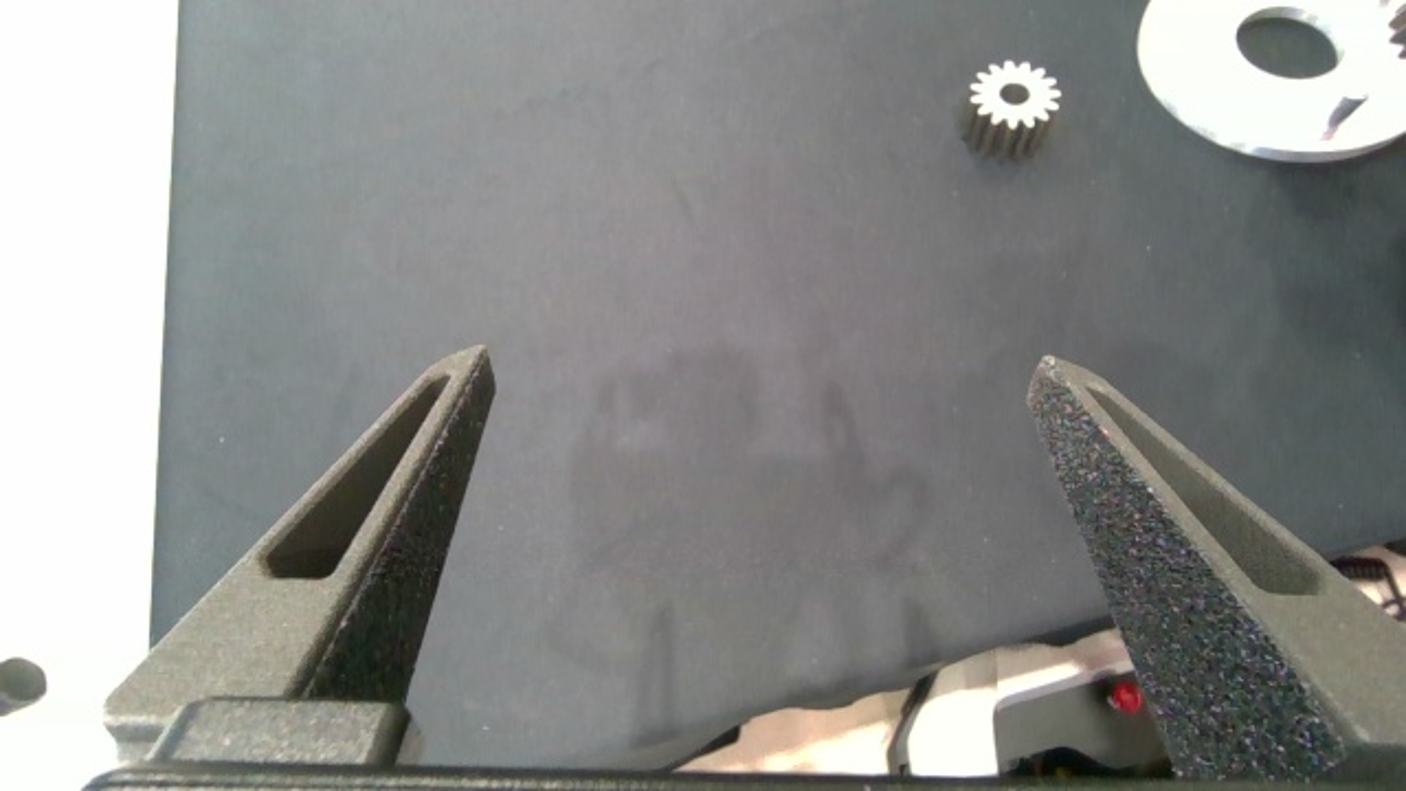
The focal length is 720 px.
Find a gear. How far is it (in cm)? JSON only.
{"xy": [1013, 106], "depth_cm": 34.6}
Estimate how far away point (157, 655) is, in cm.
6.8
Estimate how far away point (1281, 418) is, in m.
0.30
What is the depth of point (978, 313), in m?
0.34
